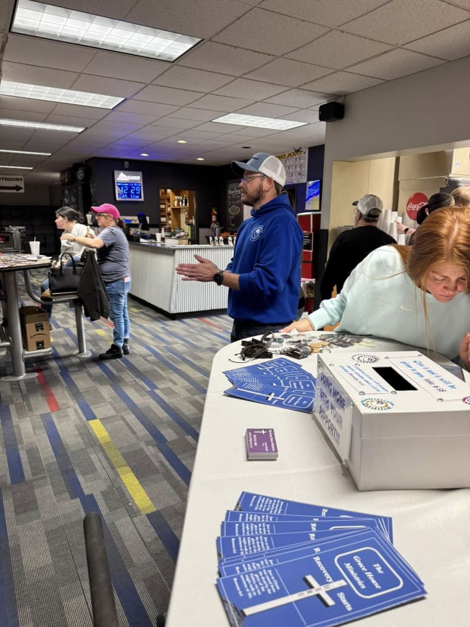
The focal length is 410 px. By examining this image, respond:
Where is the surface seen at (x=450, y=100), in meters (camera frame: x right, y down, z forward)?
(1.85, -1.83, 3.52)

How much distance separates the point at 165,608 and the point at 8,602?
1.84 feet

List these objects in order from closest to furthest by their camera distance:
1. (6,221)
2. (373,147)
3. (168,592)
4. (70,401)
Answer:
(168,592) < (70,401) < (373,147) < (6,221)

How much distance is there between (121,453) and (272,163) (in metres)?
1.84

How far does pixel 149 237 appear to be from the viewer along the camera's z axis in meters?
7.45

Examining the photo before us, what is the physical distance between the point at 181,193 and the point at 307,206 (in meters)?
5.26

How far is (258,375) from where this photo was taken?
51.9 inches

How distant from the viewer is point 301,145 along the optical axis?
7.61 metres

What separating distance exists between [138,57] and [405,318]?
3.24 metres

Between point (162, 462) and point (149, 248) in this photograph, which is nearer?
point (162, 462)

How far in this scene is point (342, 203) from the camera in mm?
4902

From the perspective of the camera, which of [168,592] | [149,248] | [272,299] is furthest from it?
[149,248]

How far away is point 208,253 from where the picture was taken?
5.77m

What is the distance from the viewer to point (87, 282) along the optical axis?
3568mm

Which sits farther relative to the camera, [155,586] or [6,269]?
[6,269]

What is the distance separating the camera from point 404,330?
1549mm

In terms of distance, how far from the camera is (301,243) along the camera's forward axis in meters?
2.13

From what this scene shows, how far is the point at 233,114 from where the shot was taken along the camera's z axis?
5270 mm

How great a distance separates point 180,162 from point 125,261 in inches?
261

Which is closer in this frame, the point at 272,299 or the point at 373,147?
the point at 272,299

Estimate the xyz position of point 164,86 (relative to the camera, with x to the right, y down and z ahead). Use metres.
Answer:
(-0.72, -2.32, 4.18)

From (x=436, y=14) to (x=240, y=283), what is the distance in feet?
7.51

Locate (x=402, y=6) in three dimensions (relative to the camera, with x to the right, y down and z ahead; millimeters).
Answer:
(1047, -1914, 2551)
